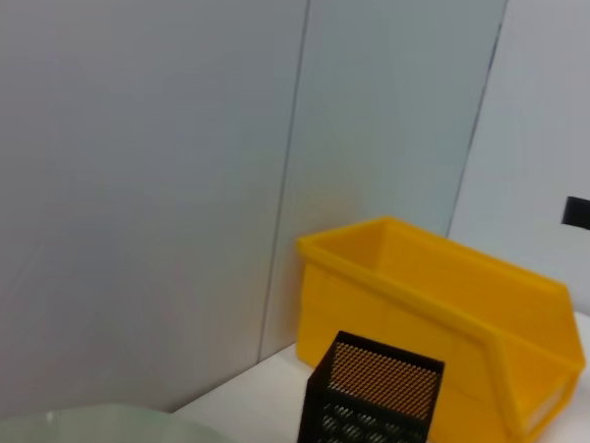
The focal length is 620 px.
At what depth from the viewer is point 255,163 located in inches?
18.07

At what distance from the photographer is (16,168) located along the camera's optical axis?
31.2 cm

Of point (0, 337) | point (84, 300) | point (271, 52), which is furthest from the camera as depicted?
point (271, 52)

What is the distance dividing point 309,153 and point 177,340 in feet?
0.601

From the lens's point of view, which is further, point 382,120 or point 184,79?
point 382,120

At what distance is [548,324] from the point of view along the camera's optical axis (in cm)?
52.4

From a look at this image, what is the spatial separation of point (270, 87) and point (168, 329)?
18.8 centimetres

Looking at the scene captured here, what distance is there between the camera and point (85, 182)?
0.347 m

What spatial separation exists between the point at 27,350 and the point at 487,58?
622 mm

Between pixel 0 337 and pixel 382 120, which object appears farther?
pixel 382 120

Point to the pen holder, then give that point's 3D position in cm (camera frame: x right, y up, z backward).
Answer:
(372, 407), at (4.3, -10.2, -33.9)

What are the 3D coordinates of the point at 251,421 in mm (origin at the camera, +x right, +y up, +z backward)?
(-33, -155, -479)

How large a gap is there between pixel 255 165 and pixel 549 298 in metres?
0.272

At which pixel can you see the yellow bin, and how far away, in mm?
[437,331], 456 mm

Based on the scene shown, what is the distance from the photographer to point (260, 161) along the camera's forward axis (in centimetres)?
46.4

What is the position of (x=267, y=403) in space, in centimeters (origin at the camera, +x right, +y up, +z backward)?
(-2.3, -14.8, -50.2)

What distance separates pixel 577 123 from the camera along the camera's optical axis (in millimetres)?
734

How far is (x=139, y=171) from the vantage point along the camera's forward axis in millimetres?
374

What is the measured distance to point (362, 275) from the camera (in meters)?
0.490
